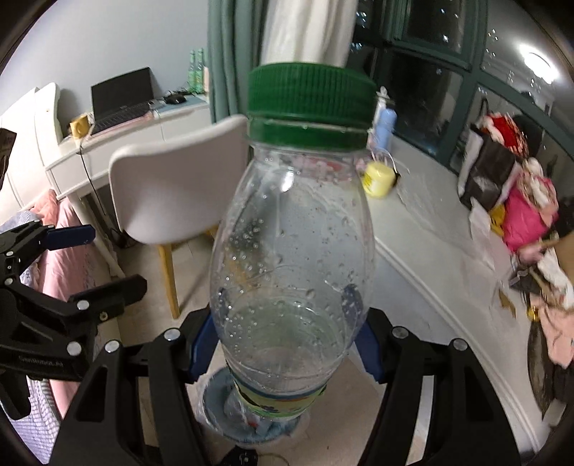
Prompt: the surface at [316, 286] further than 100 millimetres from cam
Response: Nope.

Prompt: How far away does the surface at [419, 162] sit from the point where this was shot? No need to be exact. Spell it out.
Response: Eight hundred three millimetres.

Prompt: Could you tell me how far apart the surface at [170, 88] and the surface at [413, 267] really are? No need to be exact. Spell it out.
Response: One thousand two hundred seventy-one millimetres.

